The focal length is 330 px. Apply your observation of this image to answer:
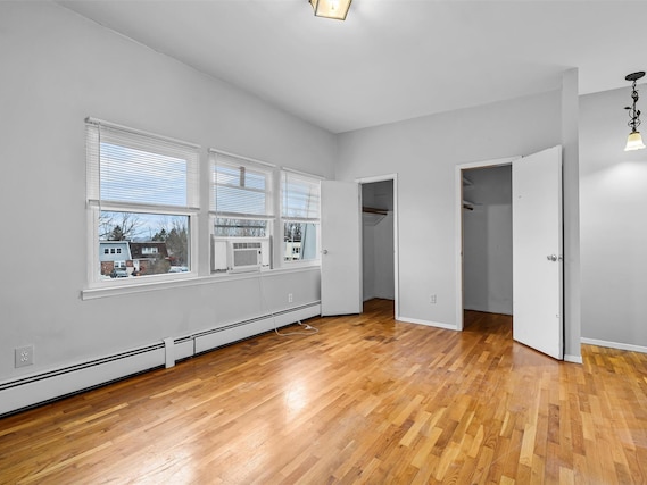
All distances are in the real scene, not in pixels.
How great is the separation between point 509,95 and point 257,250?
355 cm

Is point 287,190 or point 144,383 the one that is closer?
point 144,383

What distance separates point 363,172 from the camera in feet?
16.8

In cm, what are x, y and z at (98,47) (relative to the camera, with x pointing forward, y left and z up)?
(270, 179, 156)

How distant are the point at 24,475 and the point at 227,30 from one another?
10.4 ft

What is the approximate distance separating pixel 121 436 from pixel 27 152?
2.00m

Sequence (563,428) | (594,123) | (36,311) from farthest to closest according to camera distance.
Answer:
1. (594,123)
2. (36,311)
3. (563,428)

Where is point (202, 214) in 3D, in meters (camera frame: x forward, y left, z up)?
(3.47, 1.24, 0.30)

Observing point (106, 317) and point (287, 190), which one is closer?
point (106, 317)

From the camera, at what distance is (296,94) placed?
396 cm

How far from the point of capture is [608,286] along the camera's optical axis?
350 centimetres

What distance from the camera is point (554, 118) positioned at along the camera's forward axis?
3.62m

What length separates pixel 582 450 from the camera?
1.76 meters

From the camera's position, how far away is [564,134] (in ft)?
10.6

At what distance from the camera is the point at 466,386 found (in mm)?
2575

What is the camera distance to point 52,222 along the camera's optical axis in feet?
8.12

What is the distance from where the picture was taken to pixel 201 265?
11.4ft

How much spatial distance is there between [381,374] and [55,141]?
3127mm

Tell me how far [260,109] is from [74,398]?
11.2 ft

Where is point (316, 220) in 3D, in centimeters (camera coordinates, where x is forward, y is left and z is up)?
(510, 9, 34)

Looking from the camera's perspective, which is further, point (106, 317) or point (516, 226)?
point (516, 226)

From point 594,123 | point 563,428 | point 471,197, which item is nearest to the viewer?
point 563,428

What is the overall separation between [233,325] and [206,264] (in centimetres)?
77
